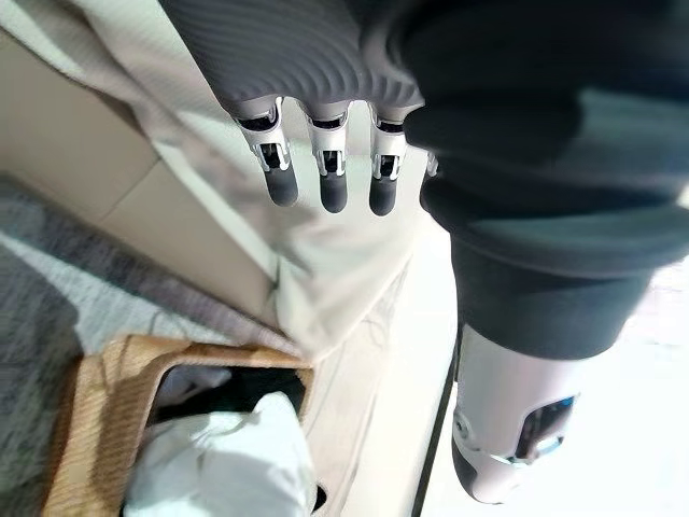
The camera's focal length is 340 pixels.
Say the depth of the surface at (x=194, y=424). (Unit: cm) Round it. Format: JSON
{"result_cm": 39}
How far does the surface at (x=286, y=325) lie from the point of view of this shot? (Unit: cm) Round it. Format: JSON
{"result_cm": 47}
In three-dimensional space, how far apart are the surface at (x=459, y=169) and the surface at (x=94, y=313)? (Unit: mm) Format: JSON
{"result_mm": 531}
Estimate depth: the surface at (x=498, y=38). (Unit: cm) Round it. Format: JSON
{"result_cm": 5}
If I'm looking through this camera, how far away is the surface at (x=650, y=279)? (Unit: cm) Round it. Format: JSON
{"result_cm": 6}
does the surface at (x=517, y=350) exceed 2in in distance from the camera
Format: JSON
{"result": true}
